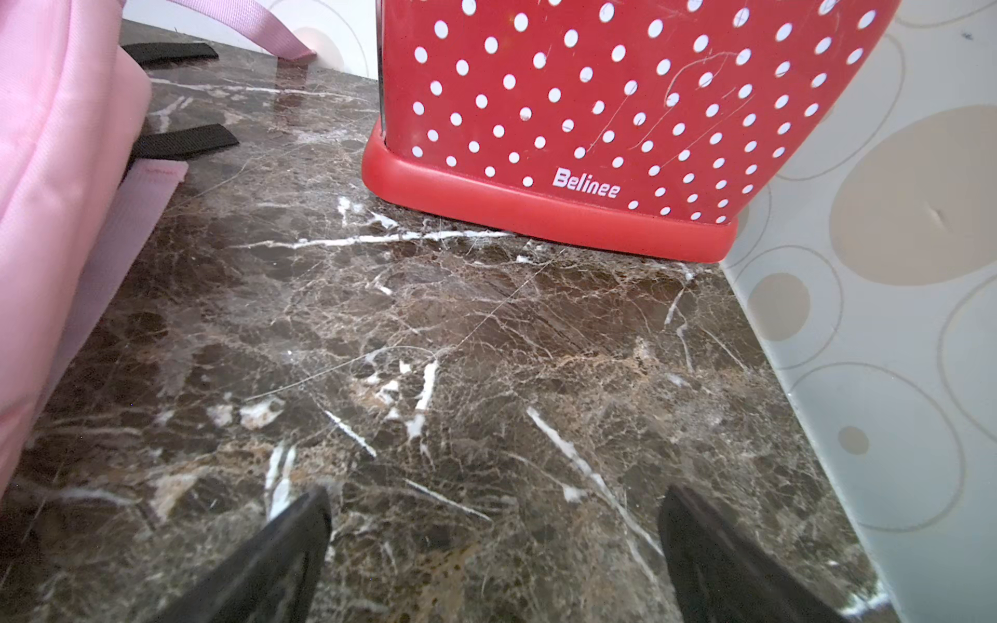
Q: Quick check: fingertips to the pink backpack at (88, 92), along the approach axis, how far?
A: The axial distance from the jaws to the pink backpack at (88, 92) is 94 millimetres.
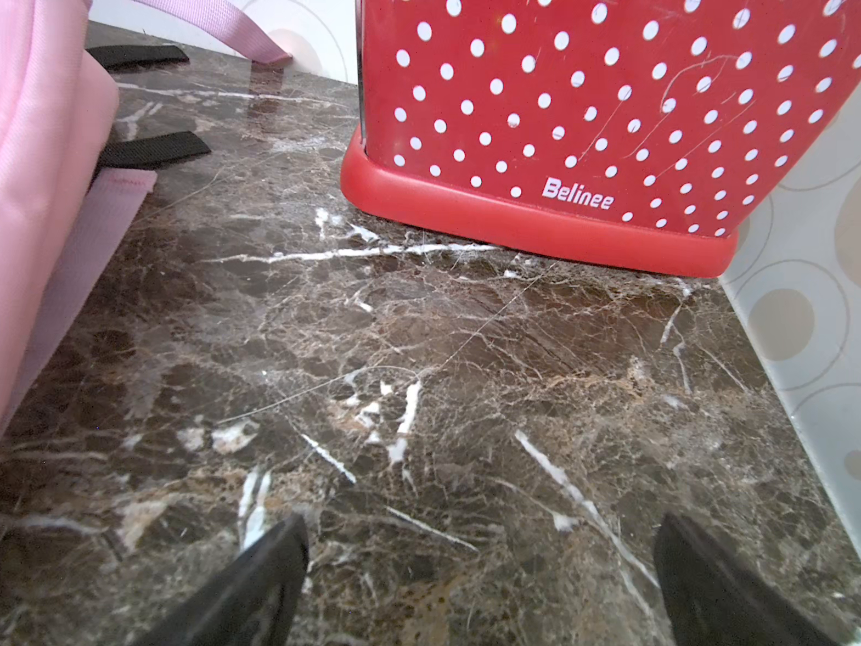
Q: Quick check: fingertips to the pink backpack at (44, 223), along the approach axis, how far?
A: The axial distance from the jaws to the pink backpack at (44, 223) is 64 millimetres.
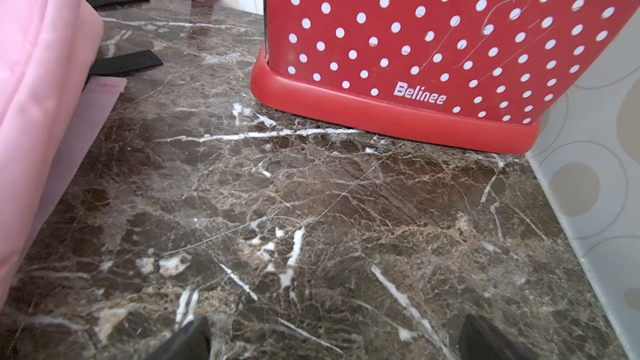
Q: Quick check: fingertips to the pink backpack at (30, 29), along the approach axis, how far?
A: The axial distance from the jaws to the pink backpack at (30, 29) is 93 millimetres.
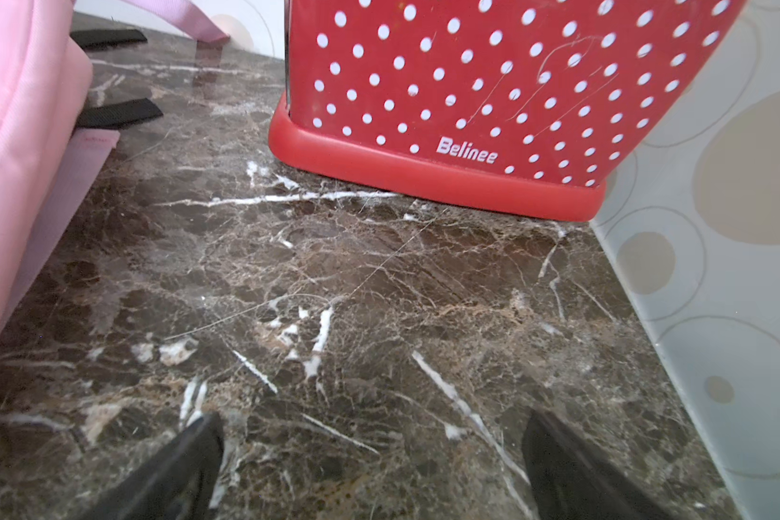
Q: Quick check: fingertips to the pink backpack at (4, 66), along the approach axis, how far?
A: The axial distance from the jaws to the pink backpack at (4, 66) is 96 millimetres.
